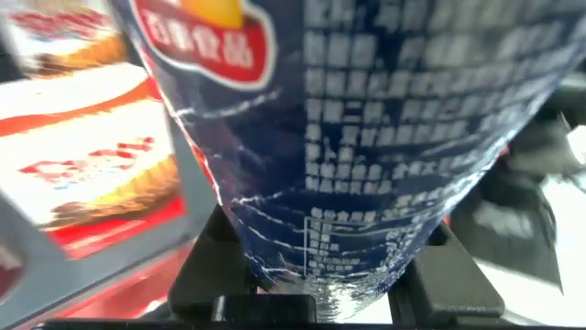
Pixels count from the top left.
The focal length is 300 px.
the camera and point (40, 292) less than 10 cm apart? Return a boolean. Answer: false
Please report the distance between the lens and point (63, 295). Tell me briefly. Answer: About 24.4 cm from the camera.
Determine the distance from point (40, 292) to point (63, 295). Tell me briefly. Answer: Roughly 1.6 cm in a straight line.
